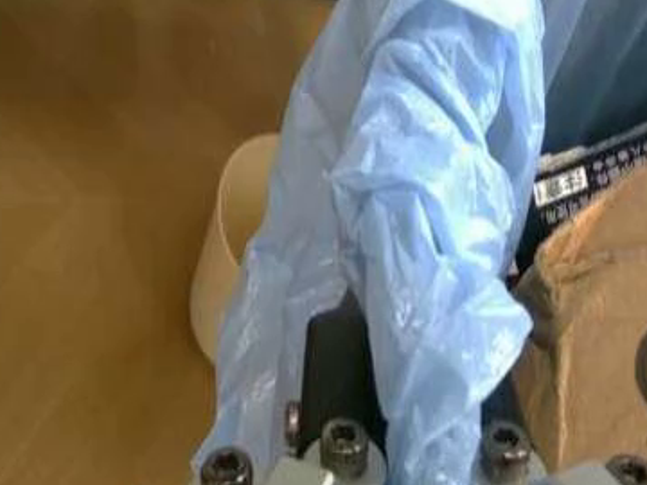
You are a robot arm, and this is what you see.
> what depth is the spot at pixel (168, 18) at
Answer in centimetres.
120.0 centimetres.
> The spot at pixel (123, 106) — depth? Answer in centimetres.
107.6 centimetres.
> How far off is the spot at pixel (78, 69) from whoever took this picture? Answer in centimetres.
106.3 centimetres.
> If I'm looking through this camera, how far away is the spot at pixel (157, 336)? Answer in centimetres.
94.4 centimetres.
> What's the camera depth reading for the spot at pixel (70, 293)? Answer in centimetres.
90.8 centimetres.
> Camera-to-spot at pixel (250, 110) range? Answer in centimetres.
120.7 centimetres.
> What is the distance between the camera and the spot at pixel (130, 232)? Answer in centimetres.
99.1 centimetres.
